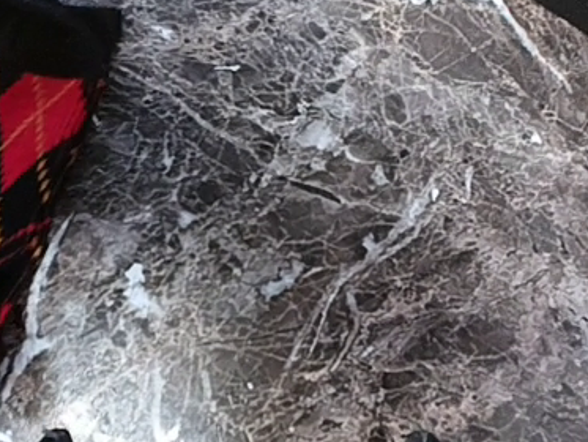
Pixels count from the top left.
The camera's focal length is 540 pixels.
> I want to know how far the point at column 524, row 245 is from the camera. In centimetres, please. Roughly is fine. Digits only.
17
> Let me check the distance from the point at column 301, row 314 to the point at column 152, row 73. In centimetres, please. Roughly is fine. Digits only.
10
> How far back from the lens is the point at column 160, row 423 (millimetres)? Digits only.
165
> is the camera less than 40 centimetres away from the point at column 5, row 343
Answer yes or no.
Yes.
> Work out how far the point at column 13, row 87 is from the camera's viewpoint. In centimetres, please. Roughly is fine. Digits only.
17
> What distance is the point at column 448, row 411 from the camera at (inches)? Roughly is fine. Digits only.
7
